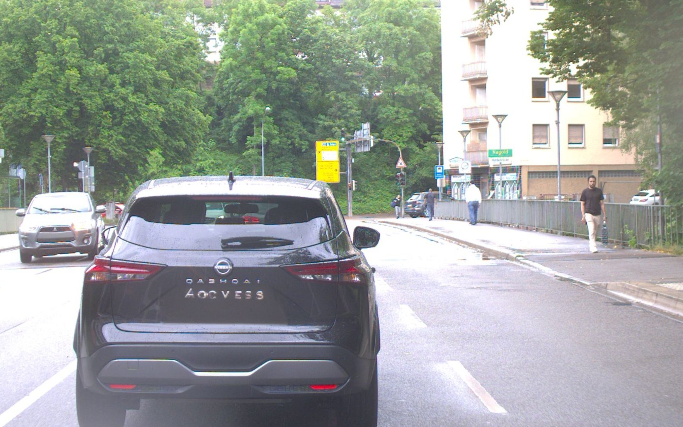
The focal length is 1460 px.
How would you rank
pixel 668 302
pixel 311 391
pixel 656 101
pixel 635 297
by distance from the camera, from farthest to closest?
pixel 656 101 > pixel 635 297 > pixel 668 302 > pixel 311 391

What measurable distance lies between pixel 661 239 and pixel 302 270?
25.2m

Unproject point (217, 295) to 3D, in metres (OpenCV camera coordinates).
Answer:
(-0.68, 0.44, 7.92)

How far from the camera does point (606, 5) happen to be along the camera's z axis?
32488mm

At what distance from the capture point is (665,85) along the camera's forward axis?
103 feet

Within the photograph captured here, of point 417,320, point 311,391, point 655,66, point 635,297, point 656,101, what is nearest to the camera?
point 311,391

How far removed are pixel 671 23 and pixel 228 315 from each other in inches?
1027

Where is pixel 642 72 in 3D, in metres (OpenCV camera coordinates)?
(6.50, -3.04, 31.66)

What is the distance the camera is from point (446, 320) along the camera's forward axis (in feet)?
56.8

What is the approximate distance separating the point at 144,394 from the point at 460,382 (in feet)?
14.2

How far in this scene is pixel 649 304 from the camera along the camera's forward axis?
64.3 feet

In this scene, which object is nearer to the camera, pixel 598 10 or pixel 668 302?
pixel 668 302

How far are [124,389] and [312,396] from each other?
3.37 feet

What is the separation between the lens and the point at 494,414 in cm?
1021

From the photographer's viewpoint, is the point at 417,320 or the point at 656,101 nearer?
the point at 417,320

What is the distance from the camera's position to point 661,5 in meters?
33.3

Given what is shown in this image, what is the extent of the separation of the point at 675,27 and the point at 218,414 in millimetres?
26646

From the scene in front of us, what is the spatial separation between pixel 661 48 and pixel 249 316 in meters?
26.4

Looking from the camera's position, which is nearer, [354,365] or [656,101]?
[354,365]

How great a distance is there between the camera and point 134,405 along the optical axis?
795 centimetres

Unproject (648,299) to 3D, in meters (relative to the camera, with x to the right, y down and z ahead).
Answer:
(4.19, 1.16, 19.97)

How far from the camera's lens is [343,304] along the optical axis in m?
8.01

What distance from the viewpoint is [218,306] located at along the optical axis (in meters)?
7.95
